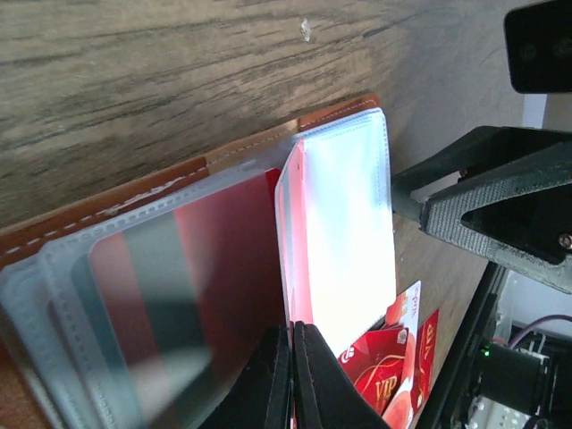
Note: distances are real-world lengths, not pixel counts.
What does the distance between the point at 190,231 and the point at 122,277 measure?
1.9 cm

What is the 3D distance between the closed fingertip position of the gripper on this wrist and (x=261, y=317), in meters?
0.02

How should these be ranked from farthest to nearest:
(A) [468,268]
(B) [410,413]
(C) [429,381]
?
1. (A) [468,268]
2. (C) [429,381]
3. (B) [410,413]

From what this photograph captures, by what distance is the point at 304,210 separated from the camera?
116mm

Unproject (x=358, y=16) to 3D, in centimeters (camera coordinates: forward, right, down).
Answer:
(13.9, 2.8, -8.0)

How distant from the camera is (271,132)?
0.363 feet

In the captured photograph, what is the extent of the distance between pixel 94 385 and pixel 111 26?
75mm

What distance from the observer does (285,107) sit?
4.50 inches

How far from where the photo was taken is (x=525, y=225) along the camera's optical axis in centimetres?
17.8

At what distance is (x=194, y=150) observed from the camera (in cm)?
9.0

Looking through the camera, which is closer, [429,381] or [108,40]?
[108,40]

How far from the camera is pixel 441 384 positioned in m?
0.34

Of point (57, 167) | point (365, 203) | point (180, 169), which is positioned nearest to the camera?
point (57, 167)

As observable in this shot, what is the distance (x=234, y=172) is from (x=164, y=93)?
0.03 meters

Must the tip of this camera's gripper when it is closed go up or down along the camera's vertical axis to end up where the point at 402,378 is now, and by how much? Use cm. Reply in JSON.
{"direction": "down", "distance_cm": 6.5}

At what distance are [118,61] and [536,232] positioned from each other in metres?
0.17

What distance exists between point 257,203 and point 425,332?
223 millimetres

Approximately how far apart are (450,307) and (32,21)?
35.0 centimetres

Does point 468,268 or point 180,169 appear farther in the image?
point 468,268

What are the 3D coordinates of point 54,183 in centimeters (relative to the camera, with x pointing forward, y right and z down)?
(6.7, -4.6, -0.7)

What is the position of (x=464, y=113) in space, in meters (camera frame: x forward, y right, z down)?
(0.267, 0.134, -0.080)

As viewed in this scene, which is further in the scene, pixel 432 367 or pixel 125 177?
pixel 432 367

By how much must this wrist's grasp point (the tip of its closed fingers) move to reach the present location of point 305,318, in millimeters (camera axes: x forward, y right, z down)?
(24, 5, 0)

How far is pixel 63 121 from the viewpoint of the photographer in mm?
67

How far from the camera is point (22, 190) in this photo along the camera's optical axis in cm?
6.4

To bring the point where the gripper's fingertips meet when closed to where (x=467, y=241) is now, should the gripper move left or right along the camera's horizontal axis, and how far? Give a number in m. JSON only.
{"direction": "right", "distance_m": 0.075}

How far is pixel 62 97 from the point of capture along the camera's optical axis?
0.217ft
